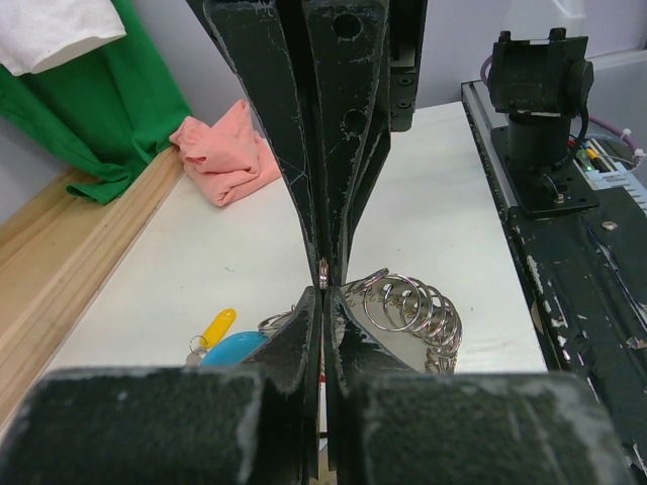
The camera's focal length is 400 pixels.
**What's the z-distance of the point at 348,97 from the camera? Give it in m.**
0.120

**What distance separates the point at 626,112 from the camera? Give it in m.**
0.506

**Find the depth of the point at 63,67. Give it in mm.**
599

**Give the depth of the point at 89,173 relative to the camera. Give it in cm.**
69.7

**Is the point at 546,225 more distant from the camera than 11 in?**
Yes

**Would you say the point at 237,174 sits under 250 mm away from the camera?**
No

